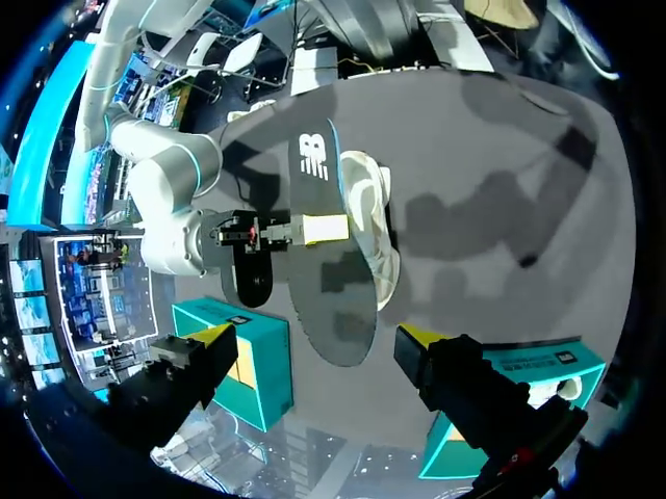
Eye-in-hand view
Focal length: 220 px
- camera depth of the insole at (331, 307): 20.8 cm
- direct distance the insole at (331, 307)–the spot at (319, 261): 4.6 cm
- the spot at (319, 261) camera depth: 21.3 cm
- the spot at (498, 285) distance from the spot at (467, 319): 9.2 cm
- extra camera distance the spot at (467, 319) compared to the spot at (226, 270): 12.7 cm
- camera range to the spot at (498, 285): 32.2 cm
